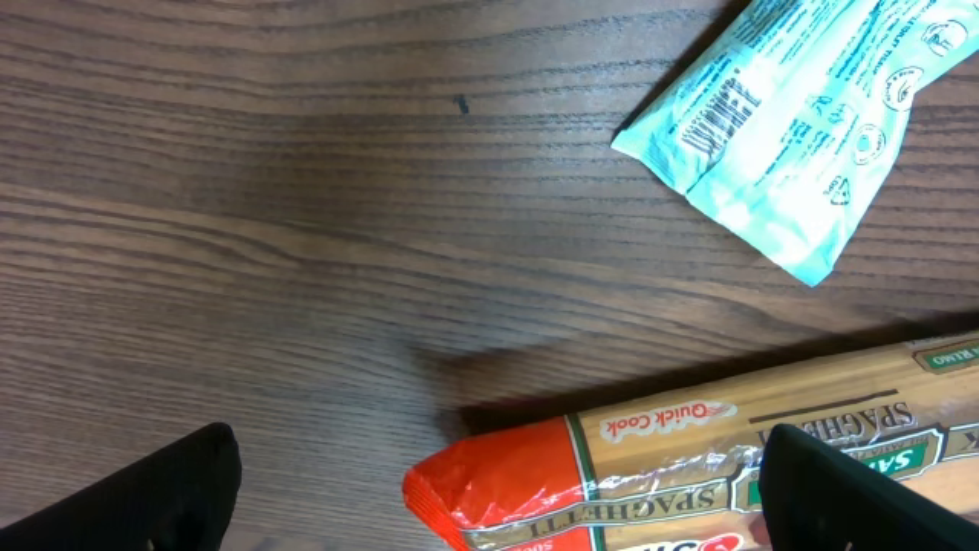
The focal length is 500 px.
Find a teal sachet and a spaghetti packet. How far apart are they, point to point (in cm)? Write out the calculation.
Teal sachet: at (811, 123), depth ≈ 15.8 cm
Spaghetti packet: at (689, 475), depth ≈ 18.2 cm
Difference in the image plane ≈ 12.6 cm
Depth difference = 18.2 - 15.8 = 2.4 cm
Distance = √(difference in the image plane² + depth difference²) = √(12.6² + 2.4²) = 12.8 cm
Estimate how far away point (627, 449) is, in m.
0.18
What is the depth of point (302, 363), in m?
0.22
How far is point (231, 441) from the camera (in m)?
0.09
